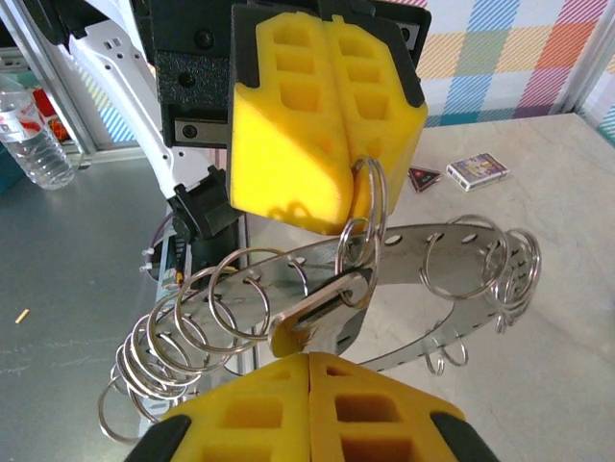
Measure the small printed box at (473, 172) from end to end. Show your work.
Actual span ≈ 9.1 cm
Endpoints: (453, 179), (500, 163)
Span in pixels = sqrt((500 - 453)^2 + (179 - 163)^2) = 50 px
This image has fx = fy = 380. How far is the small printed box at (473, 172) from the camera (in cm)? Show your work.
Depth = focal length * actual span / span in pixels = 380 * 9.1 / 50 = 69.2 cm
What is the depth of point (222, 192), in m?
0.464
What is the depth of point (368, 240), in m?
0.085
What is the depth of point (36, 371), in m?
0.457
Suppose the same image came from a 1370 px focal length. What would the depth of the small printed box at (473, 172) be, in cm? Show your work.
Depth = focal length * actual span / span in pixels = 1370 * 9.1 / 50 = 249.3 cm
